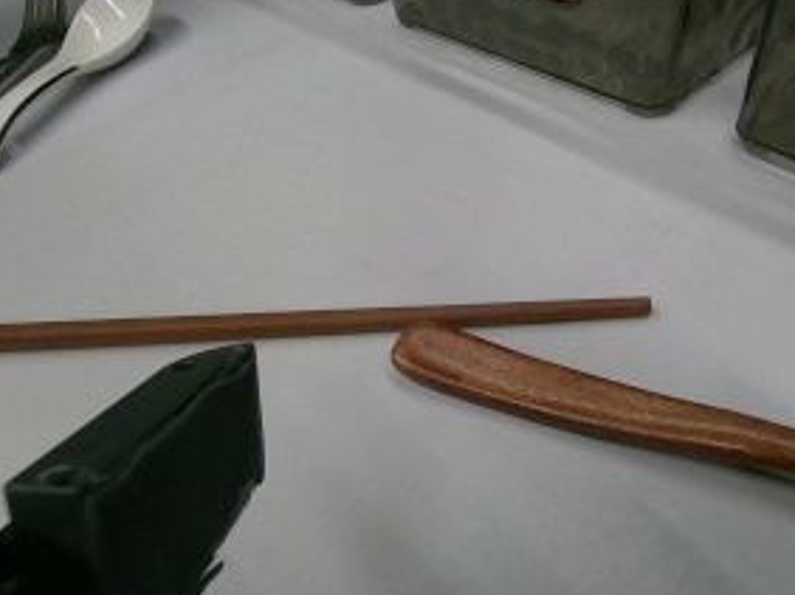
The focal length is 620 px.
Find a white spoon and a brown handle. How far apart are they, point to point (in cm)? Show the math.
White spoon: pixel (108, 29), depth ~ 29.4 cm
Brown handle: pixel (565, 399), depth ~ 13.9 cm
Offset in the image plane ~ 25.4 cm
Depth offset = 29.4 - 13.9 = 15.5 cm
Distance = sqrt(offset in the image plane**2 + depth offset**2) = sqrt(25.4**2 + 15.5**2) = 29.8 cm
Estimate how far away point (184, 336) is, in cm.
17.1
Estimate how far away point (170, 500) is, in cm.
6.3
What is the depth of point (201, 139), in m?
0.241
